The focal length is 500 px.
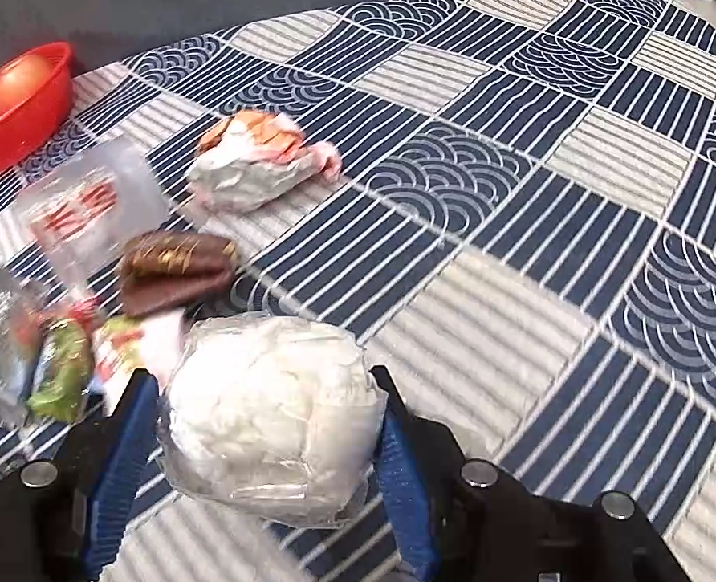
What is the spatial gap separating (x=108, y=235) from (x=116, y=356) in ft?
0.26

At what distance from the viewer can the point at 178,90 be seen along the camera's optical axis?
424mm

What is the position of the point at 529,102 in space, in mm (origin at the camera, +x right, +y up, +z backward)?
(127, 130, -320)

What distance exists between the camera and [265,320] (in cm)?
12.2

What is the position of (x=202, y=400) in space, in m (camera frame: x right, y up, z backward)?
(-0.034, -0.025, -0.106)

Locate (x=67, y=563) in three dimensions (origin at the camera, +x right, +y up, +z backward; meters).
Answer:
(-0.042, -0.044, -0.058)

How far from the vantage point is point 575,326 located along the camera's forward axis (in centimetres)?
22.0

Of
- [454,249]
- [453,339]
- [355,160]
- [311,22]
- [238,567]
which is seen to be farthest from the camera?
[311,22]

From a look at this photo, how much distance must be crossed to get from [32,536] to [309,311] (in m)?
0.20

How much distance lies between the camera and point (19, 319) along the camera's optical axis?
0.704 ft

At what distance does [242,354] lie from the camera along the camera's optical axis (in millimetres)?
113

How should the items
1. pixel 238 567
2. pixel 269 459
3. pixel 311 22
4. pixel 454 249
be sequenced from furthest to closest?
pixel 311 22
pixel 454 249
pixel 238 567
pixel 269 459

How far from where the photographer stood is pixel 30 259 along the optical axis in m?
0.32

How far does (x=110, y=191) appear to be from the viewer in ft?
0.82

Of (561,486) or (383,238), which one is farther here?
(383,238)

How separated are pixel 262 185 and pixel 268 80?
0.17 metres

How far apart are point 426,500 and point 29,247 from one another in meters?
0.37

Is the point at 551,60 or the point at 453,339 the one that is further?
the point at 551,60

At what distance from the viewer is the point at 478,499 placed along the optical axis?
0.08 meters

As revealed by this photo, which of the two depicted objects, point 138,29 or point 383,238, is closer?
point 383,238

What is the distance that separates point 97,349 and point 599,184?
296 millimetres

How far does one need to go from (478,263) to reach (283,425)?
0.558 feet

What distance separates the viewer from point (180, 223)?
310 millimetres
